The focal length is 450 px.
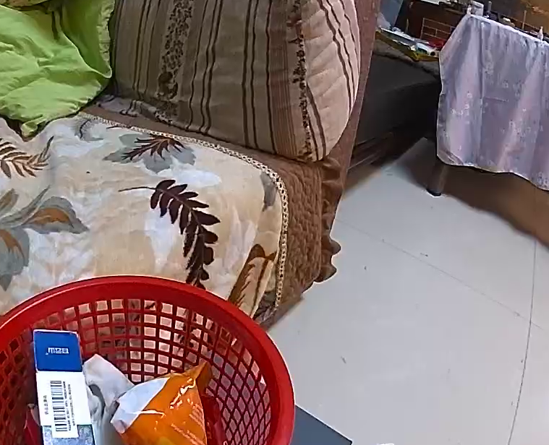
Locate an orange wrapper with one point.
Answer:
(169,420)

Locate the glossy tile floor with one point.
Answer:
(510, 398)

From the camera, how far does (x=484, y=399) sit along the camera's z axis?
84.5 centimetres

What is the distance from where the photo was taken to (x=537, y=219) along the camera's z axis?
1.85 metres

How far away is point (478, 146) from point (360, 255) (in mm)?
802

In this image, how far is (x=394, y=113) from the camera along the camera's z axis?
162.5 centimetres

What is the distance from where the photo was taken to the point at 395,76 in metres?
1.70

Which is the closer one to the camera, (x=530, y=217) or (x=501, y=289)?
(x=501, y=289)

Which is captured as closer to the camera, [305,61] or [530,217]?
[305,61]

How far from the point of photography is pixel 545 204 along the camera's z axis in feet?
6.83

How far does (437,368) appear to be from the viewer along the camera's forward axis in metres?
0.91

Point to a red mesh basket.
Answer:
(260, 398)

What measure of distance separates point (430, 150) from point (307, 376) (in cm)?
160.9

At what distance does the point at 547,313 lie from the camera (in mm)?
1191

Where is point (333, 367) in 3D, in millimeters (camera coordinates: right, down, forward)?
(124, 283, 855)

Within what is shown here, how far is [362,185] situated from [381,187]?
8.4 cm

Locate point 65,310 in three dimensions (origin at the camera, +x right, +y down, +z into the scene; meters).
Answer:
(-0.152, 0.061, 0.294)

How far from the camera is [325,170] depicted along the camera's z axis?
0.65 metres

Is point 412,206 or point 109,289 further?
point 412,206

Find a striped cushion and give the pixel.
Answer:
(235, 44)

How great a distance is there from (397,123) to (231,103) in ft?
4.10
